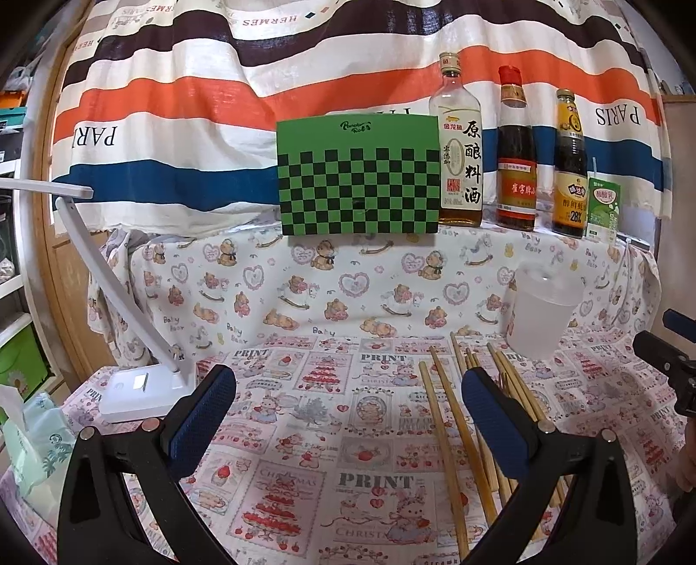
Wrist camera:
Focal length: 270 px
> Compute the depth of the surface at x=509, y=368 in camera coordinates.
Approx. 26.0 cm.
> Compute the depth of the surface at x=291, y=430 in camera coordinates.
Approx. 20.4 cm.
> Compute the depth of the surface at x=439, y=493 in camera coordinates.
Approx. 13.8 cm.
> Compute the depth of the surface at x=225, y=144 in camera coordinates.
Approx. 29.2 cm.
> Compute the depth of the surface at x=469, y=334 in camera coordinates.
Approx. 34.5 cm.
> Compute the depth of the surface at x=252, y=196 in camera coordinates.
Approx. 34.6 cm.
